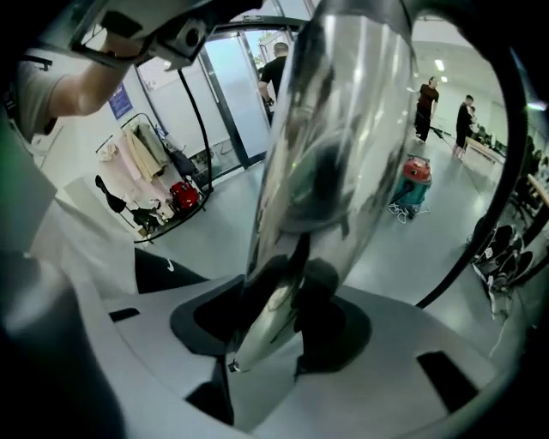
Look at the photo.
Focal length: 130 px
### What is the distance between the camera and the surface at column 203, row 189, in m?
about 2.258 m

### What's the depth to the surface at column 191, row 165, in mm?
about 1498 mm

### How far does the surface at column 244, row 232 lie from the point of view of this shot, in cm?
about 128.5 cm

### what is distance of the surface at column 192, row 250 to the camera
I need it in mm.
about 1295 mm

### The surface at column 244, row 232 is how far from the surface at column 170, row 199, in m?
about 1.316 m

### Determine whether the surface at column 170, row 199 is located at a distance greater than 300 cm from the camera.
no

